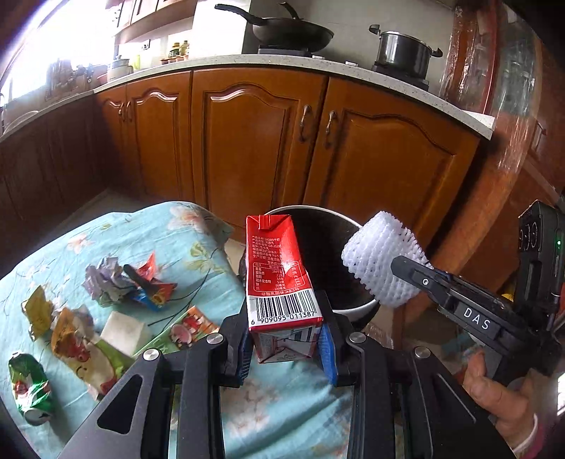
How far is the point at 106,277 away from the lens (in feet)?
0.585

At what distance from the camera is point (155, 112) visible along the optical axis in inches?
26.86

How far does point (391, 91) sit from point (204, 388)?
0.628 metres

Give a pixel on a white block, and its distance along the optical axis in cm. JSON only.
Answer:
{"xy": [123, 332], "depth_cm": 15.6}

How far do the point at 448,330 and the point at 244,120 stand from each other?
1196mm

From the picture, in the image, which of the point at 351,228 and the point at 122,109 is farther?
the point at 122,109

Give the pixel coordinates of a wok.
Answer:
(293, 34)

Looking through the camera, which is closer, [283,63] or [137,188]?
[283,63]

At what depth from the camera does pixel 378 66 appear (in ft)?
1.694

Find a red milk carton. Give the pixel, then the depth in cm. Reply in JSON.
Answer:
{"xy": [277, 271], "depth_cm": 11.8}

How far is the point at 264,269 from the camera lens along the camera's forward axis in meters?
0.118

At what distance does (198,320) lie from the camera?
18.4cm

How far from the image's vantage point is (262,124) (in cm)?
59.7

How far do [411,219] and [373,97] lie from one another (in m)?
0.383

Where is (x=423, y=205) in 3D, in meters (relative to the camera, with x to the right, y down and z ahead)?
(0.429, -0.111, 0.569)

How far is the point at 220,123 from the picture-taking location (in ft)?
2.092

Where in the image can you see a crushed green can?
[29, 388]

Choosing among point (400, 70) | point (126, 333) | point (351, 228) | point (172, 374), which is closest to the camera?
point (172, 374)

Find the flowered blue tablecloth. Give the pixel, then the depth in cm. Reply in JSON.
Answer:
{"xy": [159, 233], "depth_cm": 30.4}

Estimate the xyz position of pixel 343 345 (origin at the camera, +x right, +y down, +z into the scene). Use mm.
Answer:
(24, 42, 79)

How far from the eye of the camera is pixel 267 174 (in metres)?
0.702

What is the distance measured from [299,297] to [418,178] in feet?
1.995

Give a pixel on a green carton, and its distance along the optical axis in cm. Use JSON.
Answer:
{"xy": [176, 332], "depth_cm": 17.2}
